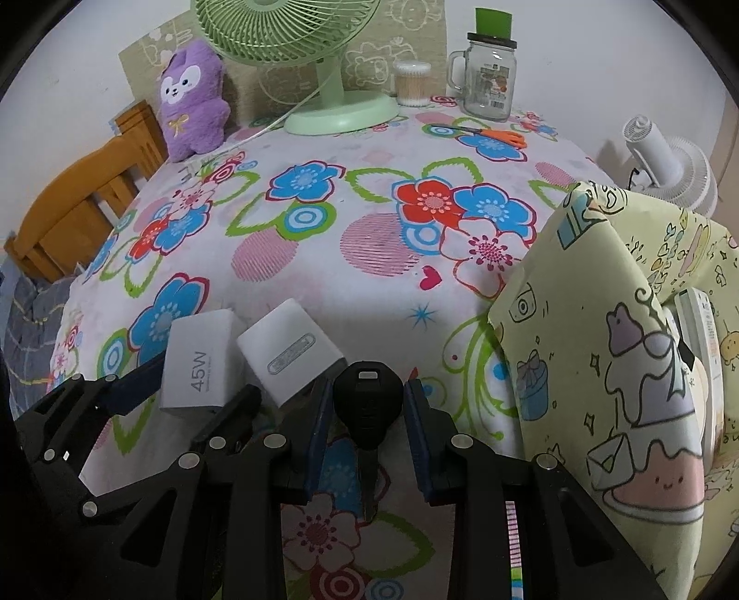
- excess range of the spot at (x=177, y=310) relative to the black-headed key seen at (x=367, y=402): 6.4 centimetres.
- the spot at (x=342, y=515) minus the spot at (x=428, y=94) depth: -24.2 centimetres.
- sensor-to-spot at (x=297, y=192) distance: 24.0 centimetres.
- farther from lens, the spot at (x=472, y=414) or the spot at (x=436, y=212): The spot at (x=436, y=212).
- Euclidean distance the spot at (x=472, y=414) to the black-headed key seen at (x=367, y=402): 5.4 centimetres.
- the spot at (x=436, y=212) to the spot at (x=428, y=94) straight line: 31.7 centimetres.
